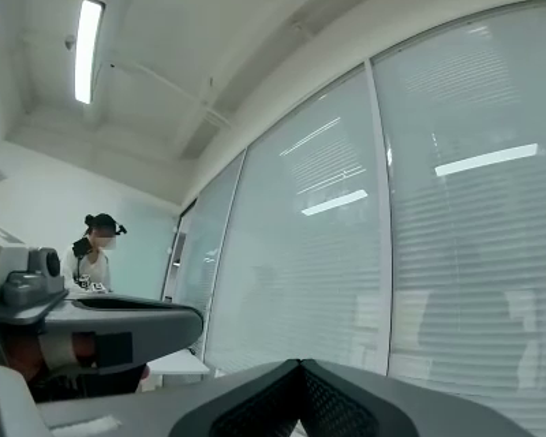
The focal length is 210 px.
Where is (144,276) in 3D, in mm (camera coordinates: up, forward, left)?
(-710, 2569, 1774)

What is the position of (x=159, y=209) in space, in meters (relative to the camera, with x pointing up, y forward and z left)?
(0.173, 2.965, 1.673)

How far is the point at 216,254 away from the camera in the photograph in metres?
1.36

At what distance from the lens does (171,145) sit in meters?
3.26

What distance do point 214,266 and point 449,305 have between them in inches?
49.10

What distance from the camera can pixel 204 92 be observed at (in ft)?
7.39

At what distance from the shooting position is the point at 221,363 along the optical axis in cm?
87.4

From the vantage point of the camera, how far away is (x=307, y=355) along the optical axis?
1.732ft

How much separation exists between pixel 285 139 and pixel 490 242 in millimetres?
1091

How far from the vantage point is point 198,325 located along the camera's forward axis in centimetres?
12.5

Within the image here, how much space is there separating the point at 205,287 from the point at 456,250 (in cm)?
136.9

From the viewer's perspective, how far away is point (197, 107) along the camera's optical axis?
2.52 m

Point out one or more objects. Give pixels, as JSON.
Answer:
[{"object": "person", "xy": [94, 253]}]

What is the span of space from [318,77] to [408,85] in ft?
2.37

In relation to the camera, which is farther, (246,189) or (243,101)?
(243,101)

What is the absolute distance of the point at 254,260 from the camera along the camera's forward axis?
37.71 inches

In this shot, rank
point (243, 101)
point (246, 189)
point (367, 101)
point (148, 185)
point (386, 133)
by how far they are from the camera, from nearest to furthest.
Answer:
point (386, 133) < point (367, 101) < point (246, 189) < point (243, 101) < point (148, 185)

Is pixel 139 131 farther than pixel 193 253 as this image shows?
Yes
